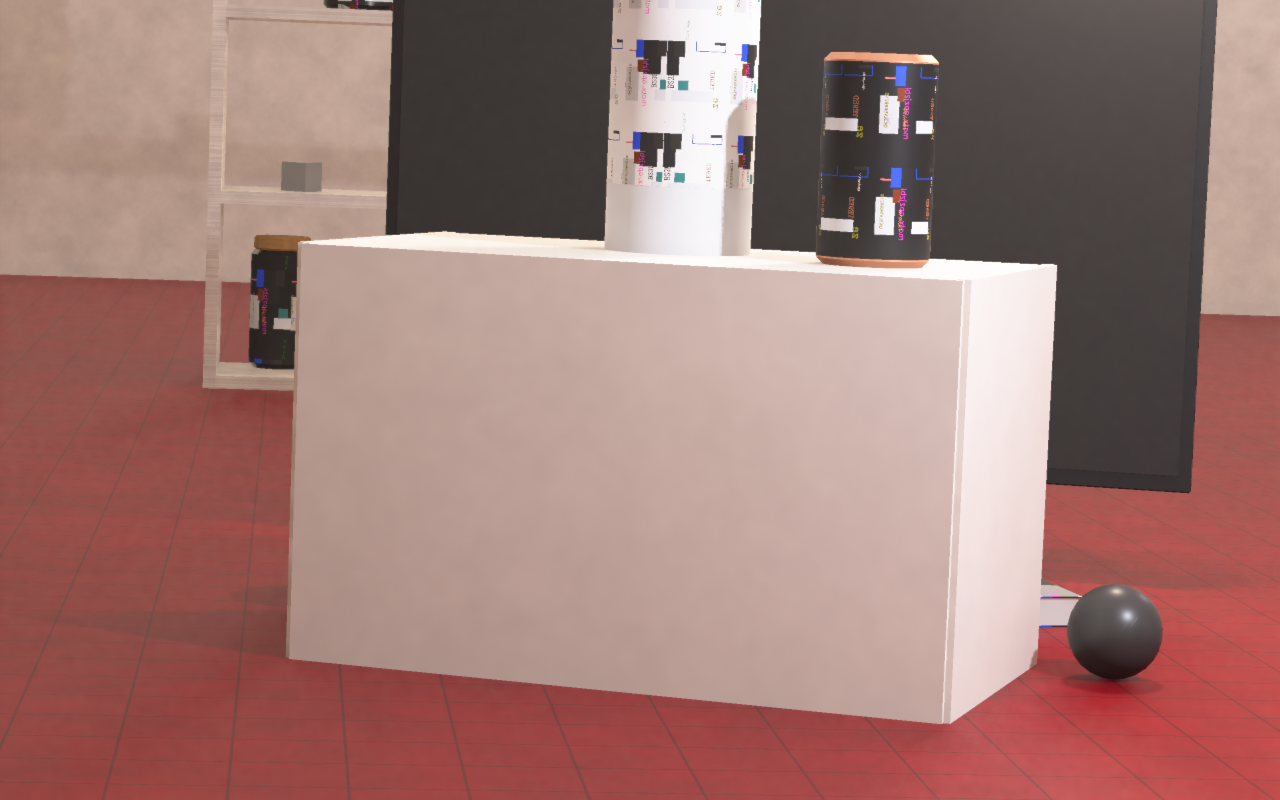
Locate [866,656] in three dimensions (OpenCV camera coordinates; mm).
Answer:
(125, 141, 1851)

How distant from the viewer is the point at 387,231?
250.1 cm

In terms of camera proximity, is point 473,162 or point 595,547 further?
point 473,162

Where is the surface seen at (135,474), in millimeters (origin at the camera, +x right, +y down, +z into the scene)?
(-426, 63, 2835)

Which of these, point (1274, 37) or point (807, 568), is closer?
point (807, 568)

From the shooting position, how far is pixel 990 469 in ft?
6.216

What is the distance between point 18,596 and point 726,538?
53.3cm

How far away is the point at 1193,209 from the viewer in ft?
7.754

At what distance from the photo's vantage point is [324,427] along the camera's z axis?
1947 mm

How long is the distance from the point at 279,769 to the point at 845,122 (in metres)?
0.520

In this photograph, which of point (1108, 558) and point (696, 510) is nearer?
point (696, 510)

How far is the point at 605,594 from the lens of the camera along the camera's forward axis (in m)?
1.898

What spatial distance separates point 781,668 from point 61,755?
0.419 metres

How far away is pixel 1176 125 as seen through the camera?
236.1cm

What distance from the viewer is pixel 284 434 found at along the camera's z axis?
10.495 ft

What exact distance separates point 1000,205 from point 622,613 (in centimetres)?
62.2

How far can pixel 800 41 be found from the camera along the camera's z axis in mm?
2417
